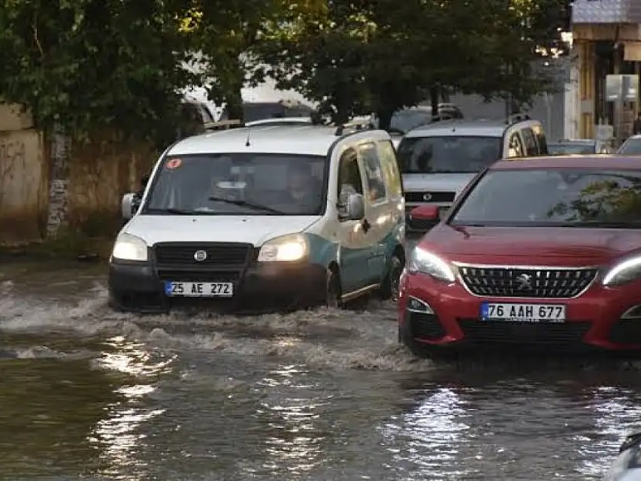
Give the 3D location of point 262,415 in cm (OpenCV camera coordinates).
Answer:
(-34, 102, 1089)

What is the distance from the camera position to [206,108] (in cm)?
3338

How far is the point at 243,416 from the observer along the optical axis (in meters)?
10.8

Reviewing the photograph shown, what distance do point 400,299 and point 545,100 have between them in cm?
4757

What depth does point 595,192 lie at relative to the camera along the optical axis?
13411 millimetres

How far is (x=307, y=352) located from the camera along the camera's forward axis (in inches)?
541

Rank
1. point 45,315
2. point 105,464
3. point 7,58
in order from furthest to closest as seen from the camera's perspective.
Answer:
1. point 7,58
2. point 45,315
3. point 105,464

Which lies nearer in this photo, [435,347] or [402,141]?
[435,347]

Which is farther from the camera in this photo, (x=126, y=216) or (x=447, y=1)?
(x=447, y=1)

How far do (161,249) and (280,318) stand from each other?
113cm

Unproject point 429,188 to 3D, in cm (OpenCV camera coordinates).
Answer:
(149, -71, 2559)

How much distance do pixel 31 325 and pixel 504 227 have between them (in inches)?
193

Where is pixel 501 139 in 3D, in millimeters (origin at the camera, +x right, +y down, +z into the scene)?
(2555, -1424, 26391)

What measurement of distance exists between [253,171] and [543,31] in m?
27.0

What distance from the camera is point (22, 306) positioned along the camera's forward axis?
17.4 meters

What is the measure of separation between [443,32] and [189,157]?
1839 cm

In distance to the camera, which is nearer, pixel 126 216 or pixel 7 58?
pixel 126 216

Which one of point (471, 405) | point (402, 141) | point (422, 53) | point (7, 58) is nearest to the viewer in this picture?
point (471, 405)

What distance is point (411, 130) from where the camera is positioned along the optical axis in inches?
1102

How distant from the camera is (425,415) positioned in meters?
10.8

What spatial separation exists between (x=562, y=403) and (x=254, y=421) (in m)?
1.93

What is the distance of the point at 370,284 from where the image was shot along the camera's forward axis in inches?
678

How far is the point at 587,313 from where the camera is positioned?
12008 mm
